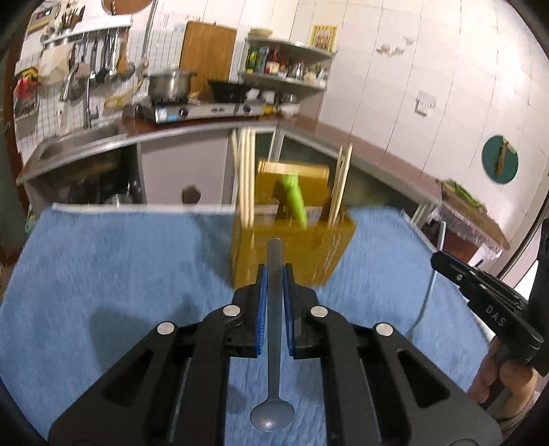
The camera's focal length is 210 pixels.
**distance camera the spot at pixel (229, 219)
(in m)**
about 0.417m

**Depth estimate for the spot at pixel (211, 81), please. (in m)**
about 1.076m

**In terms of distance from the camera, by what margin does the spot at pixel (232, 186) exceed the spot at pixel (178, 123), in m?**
about 0.458m

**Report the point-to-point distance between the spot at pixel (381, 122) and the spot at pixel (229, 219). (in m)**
about 1.497m

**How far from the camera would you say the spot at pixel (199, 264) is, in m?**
about 0.315m

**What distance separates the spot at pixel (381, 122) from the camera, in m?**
about 1.351m

